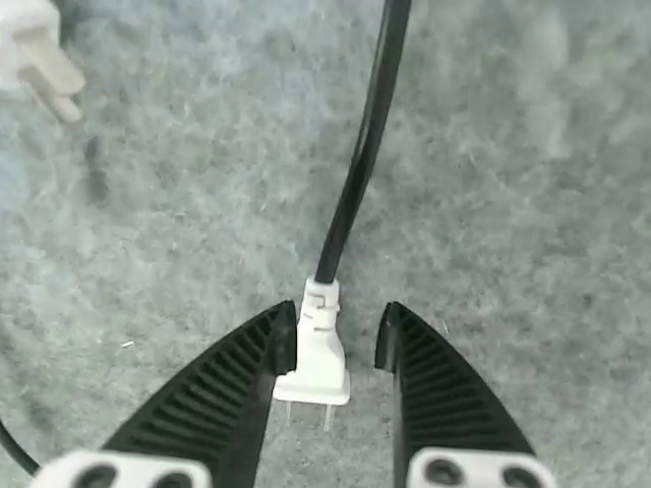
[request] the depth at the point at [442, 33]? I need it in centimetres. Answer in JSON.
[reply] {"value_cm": 11.0}
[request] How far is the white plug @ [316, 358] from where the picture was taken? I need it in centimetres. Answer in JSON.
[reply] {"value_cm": 13.8}
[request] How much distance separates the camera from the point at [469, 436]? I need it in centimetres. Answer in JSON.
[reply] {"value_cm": 8.4}
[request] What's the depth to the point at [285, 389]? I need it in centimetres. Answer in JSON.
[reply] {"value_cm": 13.9}
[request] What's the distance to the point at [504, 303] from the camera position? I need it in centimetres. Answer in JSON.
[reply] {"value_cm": 13.9}
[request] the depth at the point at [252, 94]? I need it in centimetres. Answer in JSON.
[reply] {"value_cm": 11.6}
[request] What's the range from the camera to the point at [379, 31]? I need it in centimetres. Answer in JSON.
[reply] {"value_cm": 11.0}
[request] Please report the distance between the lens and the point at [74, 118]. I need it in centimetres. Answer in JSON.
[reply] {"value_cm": 11.9}
